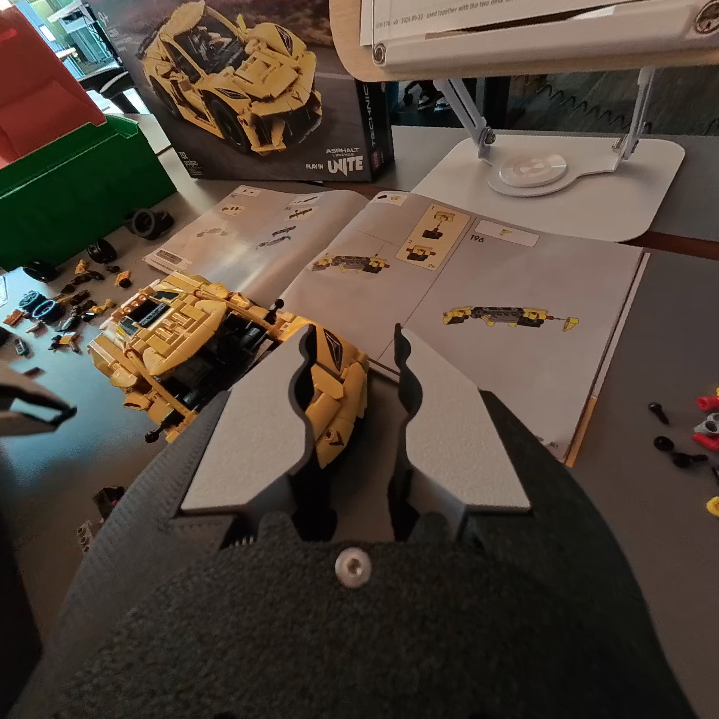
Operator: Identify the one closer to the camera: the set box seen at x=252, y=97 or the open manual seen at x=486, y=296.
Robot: the open manual
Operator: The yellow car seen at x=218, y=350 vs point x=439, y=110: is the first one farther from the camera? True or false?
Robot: false
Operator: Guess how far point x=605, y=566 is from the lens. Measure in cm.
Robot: roughly 5.3cm
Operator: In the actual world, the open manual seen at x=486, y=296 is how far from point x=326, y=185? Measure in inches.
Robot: roughly 12.0in
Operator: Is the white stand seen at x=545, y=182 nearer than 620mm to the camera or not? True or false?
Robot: true
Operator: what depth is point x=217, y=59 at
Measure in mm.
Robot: roughly 364mm
